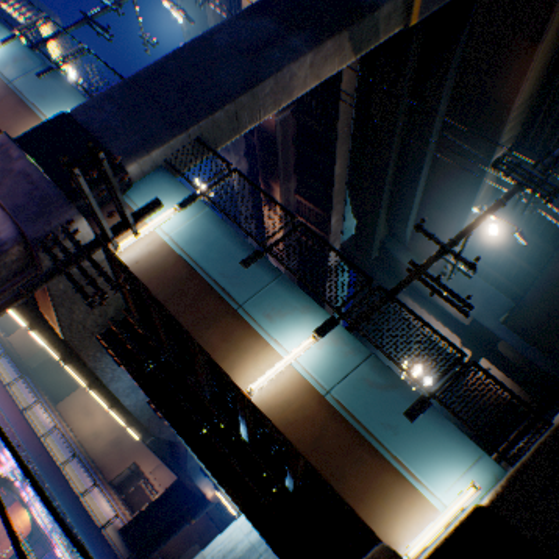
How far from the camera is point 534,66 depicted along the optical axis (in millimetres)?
18491

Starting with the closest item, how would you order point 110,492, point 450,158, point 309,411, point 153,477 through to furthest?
point 309,411 < point 450,158 < point 110,492 < point 153,477

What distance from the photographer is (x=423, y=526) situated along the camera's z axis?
839cm

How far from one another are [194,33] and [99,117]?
20.0m

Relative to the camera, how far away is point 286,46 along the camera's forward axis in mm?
15325

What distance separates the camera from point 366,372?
398 inches

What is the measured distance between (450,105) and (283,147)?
12401mm

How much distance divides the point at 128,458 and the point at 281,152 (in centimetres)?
3568

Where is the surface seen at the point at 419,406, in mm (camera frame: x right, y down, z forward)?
(2724, 2541, 9608)

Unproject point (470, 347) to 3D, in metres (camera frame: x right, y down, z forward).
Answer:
(10.34, 3.88, 27.25)

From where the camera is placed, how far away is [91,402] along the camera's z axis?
5375 centimetres

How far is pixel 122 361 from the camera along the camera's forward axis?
1436 centimetres

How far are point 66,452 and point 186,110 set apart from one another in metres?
35.4

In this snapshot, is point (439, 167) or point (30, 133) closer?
point (30, 133)

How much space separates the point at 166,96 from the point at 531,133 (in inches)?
583

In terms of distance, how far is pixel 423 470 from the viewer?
8.92 metres

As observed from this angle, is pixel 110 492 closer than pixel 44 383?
Yes

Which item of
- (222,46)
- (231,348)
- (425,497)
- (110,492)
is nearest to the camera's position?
(425,497)

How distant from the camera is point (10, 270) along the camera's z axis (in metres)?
12.0

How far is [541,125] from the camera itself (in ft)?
68.6

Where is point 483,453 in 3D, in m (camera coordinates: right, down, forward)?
(3.78, 3.28, 9.07)

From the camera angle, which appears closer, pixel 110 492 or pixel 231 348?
pixel 231 348

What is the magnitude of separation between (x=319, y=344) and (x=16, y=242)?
24.7 ft
